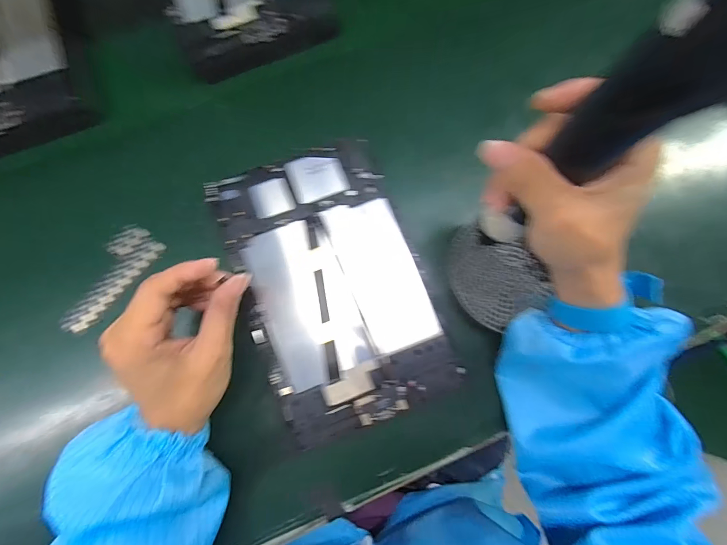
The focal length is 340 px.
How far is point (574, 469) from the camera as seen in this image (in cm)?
26.2

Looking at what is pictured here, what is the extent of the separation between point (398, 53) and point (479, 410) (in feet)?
1.133

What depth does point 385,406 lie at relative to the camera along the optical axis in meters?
0.277

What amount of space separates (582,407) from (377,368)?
152 mm

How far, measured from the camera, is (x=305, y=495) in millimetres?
277

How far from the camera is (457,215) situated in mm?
335

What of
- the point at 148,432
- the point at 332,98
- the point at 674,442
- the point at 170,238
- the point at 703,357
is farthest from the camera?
the point at 703,357

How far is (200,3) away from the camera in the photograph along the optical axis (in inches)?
13.02

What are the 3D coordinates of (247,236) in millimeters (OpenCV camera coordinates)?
(-100, -31, 295)

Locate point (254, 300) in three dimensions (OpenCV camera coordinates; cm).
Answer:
(-9.2, 2.4, 29.0)

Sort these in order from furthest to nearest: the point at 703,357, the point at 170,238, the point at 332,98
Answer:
the point at 703,357 > the point at 332,98 > the point at 170,238

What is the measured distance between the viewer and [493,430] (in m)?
0.292

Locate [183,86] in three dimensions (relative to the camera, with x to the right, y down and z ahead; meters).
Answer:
(-0.176, -0.182, 0.335)

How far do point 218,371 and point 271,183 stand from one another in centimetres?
16.7

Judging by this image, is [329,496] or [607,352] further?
[329,496]

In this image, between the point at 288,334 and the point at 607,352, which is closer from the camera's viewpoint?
the point at 607,352

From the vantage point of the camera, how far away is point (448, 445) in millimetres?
287

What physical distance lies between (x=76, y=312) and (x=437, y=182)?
34.5cm

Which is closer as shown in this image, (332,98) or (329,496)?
(329,496)

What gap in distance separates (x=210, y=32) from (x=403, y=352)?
34.9cm

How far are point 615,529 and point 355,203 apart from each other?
303mm

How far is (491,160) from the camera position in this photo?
19.3cm

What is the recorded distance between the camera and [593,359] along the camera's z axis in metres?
0.218
